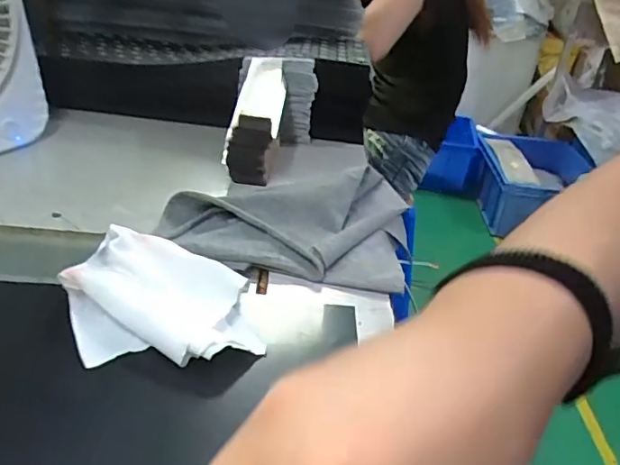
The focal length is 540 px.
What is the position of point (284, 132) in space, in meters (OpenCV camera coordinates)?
(-0.027, -0.105, 0.559)

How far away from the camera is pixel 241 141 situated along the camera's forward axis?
0.44 metres

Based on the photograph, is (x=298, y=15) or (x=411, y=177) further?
(x=411, y=177)

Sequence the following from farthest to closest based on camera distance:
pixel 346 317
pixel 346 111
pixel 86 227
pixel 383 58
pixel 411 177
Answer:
1. pixel 411 177
2. pixel 383 58
3. pixel 346 111
4. pixel 86 227
5. pixel 346 317

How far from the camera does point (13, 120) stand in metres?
0.47

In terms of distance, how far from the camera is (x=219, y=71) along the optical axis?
53.6cm

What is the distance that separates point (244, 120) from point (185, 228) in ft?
0.35

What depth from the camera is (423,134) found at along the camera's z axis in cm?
138.6

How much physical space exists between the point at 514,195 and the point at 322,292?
2.17 m

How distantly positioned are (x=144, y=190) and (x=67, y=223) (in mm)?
67

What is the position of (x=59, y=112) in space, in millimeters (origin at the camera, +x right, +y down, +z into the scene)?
(-261, -125, 559)

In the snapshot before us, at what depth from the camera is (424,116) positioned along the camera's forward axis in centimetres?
136.0

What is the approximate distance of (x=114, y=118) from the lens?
1.863 ft

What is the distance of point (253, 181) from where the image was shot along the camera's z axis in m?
0.47

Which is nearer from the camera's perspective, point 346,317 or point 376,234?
point 346,317

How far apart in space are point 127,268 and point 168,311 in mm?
41

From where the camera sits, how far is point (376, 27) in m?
1.01

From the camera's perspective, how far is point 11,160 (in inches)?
18.44

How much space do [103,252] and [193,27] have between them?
49.0 cm

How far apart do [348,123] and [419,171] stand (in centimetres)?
78.3

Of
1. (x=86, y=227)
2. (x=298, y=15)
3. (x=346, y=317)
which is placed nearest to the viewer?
(x=346, y=317)

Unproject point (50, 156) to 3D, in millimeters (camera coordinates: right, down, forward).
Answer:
(-237, -69, 488)

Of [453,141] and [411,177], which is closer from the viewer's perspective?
[411,177]
